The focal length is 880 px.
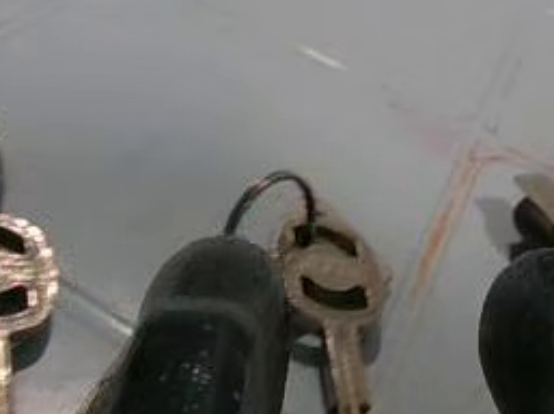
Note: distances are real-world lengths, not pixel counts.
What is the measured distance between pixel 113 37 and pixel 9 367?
109 millimetres

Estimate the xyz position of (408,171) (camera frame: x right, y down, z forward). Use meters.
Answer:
(0.029, -0.008, 0.191)

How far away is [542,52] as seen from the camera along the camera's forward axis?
0.867ft

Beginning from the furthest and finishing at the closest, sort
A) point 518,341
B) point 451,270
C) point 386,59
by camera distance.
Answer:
point 386,59 > point 451,270 > point 518,341

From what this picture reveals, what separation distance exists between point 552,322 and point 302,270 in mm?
69

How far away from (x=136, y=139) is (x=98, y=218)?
0.028 metres

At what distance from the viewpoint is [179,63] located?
0.210 metres

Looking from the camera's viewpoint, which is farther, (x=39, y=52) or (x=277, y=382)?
(x=39, y=52)

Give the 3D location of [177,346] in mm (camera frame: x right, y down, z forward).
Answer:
(-8, 12, 76)

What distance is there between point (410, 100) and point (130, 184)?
0.278ft

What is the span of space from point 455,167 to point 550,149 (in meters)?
0.032

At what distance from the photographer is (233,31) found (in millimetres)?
231

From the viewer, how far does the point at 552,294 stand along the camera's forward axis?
0.087 meters

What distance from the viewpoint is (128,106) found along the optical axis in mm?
188

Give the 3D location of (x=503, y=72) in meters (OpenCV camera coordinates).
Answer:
(0.065, -0.038, 0.246)

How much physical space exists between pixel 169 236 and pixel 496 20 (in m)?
0.167

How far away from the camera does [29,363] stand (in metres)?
0.129

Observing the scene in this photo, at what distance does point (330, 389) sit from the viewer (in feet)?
0.439

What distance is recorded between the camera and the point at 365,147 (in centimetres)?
19.5

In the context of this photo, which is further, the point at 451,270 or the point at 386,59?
the point at 386,59

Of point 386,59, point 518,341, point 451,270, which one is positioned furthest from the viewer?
point 386,59

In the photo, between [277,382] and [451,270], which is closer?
[277,382]

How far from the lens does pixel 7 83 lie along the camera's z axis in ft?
0.609
